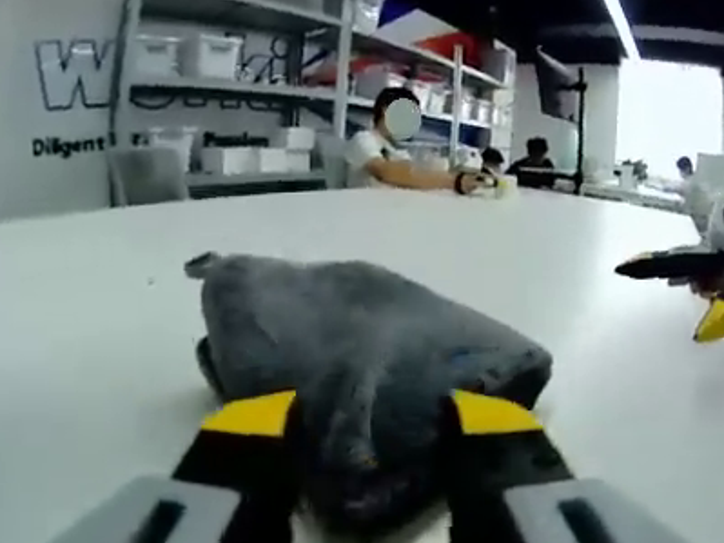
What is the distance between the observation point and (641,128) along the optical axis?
4091 mm

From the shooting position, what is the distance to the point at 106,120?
76.34 inches

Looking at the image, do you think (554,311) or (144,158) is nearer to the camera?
(554,311)

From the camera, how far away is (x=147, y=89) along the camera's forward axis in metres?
2.000

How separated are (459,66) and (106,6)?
10.679 ft

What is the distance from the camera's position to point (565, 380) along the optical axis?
0.274m

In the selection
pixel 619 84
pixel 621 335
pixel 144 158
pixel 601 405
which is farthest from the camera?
pixel 619 84

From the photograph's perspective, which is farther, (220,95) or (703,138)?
(703,138)

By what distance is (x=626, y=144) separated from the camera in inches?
170.12

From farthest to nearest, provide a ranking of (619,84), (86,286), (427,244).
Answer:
1. (619,84)
2. (427,244)
3. (86,286)

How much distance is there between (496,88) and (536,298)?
487.1 cm

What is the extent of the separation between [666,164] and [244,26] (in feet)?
17.950

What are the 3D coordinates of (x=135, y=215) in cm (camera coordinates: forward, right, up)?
(78.7, -54.3, 11.6)

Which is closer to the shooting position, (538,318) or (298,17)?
(538,318)

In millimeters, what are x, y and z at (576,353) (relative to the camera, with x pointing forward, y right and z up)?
(312, 197, -82)

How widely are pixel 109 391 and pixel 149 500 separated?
0.227m

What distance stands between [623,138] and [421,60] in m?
3.433

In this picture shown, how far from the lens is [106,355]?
0.270 m

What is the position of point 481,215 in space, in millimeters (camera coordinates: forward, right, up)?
(992, 324, 149)

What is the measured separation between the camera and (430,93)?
10.893 ft

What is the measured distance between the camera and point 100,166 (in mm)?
2008

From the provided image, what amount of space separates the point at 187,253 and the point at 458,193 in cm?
113.0

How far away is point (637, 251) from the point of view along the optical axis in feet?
2.171
